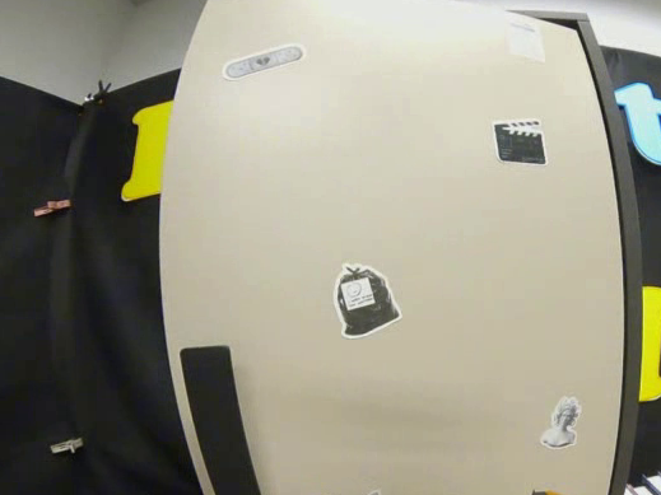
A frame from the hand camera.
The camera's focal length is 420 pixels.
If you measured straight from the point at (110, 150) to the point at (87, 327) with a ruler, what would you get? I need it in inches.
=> 22.6
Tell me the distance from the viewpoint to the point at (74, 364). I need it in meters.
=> 1.021
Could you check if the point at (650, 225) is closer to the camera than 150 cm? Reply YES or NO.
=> YES.
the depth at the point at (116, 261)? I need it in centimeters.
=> 105.9
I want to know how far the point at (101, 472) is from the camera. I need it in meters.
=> 0.929
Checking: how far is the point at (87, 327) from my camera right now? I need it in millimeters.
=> 1039
